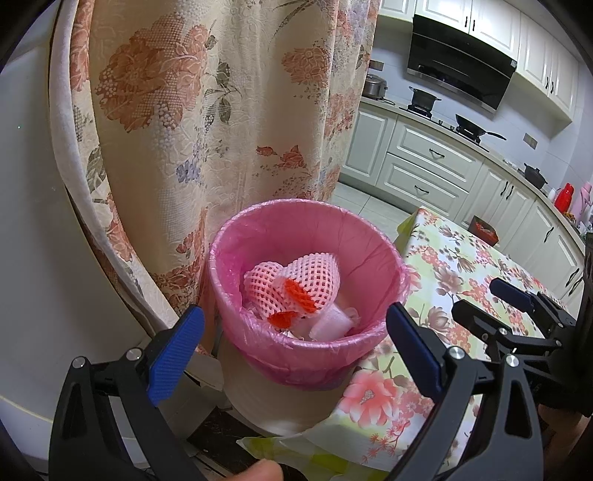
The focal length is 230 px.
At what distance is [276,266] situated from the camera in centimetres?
34.2

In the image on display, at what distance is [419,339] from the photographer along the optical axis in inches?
3.12

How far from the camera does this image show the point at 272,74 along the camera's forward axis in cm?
24.4

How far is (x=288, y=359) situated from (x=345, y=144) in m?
0.579

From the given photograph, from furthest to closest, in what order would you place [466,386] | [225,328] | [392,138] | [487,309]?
[392,138] → [487,309] → [225,328] → [466,386]

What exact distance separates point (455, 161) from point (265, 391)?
1792 millimetres

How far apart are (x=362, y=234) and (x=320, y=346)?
0.204m

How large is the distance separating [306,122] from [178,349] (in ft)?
1.108

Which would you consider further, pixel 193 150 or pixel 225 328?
pixel 225 328

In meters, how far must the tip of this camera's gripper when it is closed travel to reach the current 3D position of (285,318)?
0.198

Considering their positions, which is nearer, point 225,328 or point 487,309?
point 225,328

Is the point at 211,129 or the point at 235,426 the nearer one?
the point at 211,129

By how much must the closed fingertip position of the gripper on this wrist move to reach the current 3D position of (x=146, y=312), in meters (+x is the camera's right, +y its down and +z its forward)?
(-0.123, 0.022, 0.025)

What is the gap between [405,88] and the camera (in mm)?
1571

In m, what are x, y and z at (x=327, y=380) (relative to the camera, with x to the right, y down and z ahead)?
(0.039, 0.165, 0.238)

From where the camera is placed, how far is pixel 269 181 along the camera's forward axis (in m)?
0.369

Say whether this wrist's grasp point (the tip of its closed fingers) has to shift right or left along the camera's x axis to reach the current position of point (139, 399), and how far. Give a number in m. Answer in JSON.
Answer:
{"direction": "left", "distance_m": 0.047}

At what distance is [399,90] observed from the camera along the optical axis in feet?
5.292

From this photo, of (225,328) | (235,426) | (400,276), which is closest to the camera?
(225,328)

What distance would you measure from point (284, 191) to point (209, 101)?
0.741ft

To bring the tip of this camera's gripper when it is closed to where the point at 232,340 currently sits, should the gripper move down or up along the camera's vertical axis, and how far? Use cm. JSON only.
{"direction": "down", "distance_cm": 5.8}

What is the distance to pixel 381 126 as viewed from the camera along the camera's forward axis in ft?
4.836

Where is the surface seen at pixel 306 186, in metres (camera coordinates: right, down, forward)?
(0.020, -0.104, 0.408)

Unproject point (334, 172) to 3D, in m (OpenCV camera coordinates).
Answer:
(0.114, -0.206, 0.629)

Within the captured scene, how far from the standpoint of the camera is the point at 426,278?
0.367 m

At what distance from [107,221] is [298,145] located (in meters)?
0.296

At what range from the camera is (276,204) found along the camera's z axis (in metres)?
0.336
